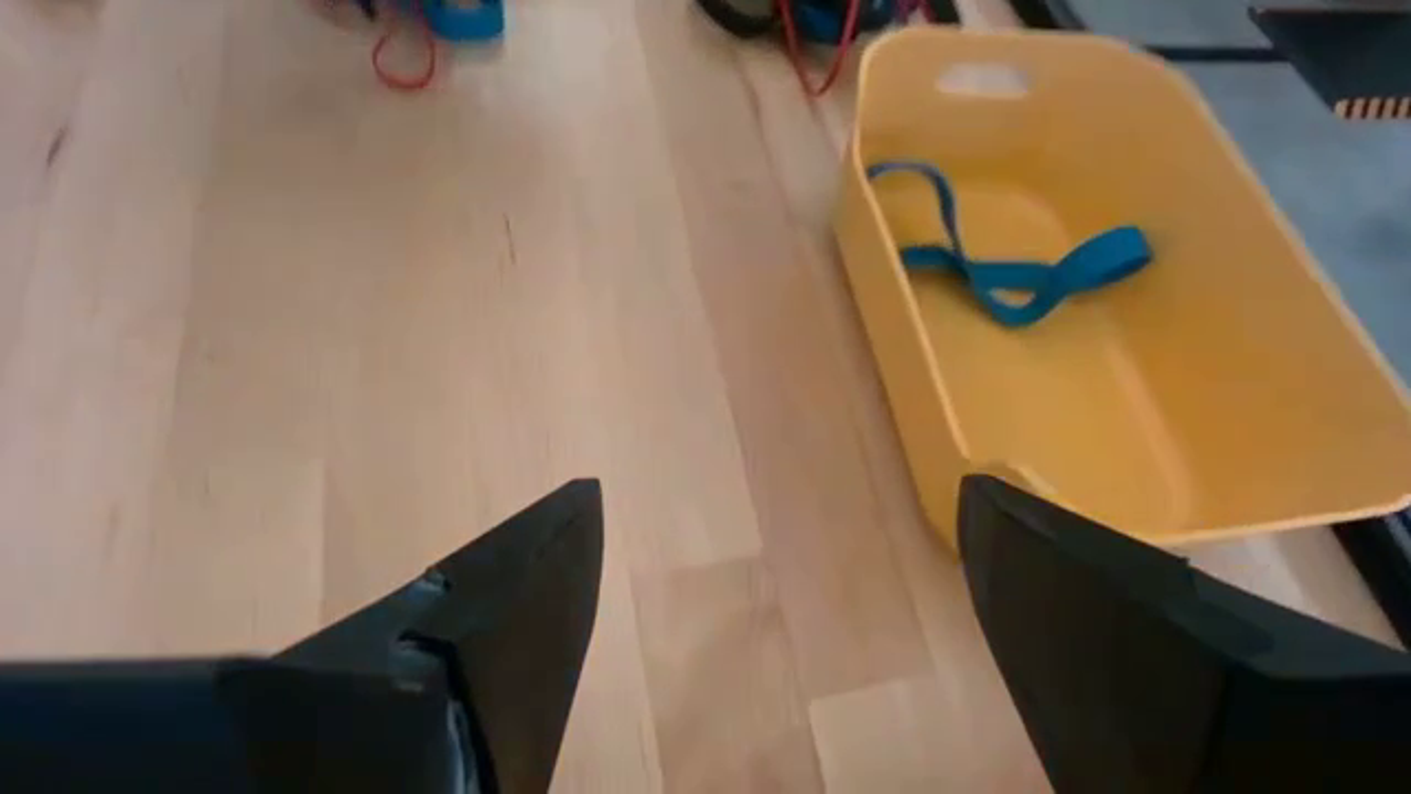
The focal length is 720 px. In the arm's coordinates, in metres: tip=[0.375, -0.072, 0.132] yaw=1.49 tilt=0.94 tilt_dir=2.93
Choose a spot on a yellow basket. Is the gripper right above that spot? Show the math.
Yellow basket: pixel (1235, 444)
Spot straight below the gripper: (661, 682)
Error right in the image: about 0.213 m
Error up in the image: about 0.087 m
Image right, in the arm's axes = (cos(yaw), sin(yaw)) = (cos(1.49), sin(1.49)) = (0.081, 0.997)
Image up, in the arm's axes = (-sin(yaw), cos(yaw)) = (-0.997, 0.081)
Move = error right * image right + error up * image up = 0.213 * (0.081, 0.997) + 0.087 * (-0.997, 0.081) = (-0.069, 0.219) m
New position = tip + move = (0.375, -0.072) + (-0.069, 0.219) = (0.306, 0.147) m
Length of the move = sqrt((-0.069)^2 + 0.219^2) = 0.230 m
Lined up (within 0.02 m)? 0.230 >= 0.02, so no
